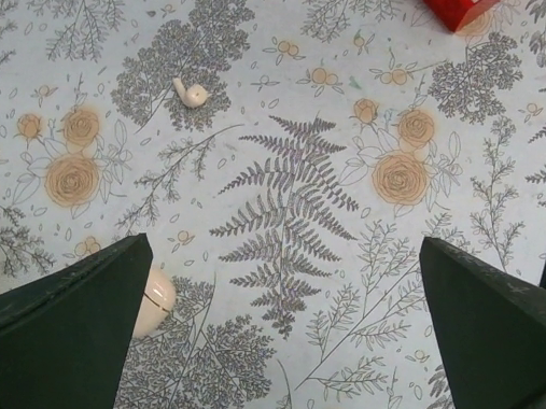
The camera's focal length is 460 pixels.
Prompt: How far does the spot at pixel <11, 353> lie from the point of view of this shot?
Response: 8 centimeters

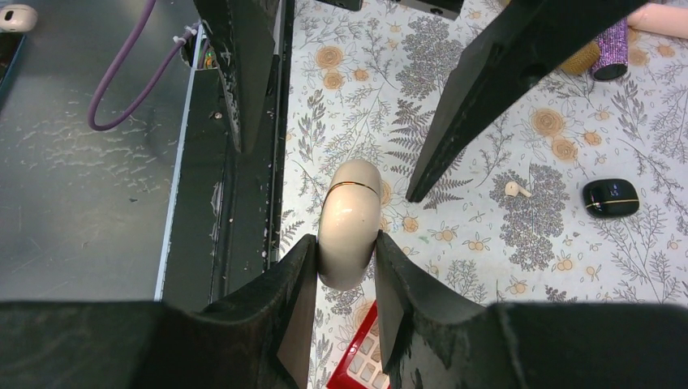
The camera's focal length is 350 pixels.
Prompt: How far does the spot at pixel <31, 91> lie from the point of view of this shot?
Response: 52 centimeters

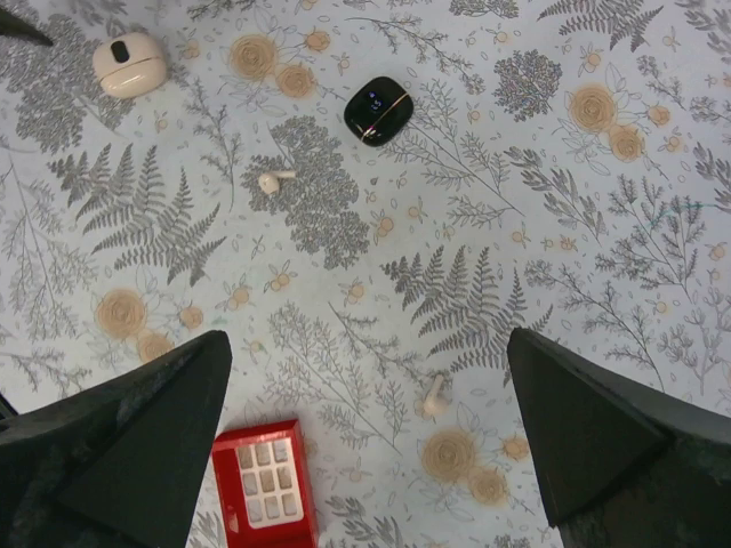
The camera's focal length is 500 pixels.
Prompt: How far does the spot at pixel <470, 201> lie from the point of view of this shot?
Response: 41 centimeters

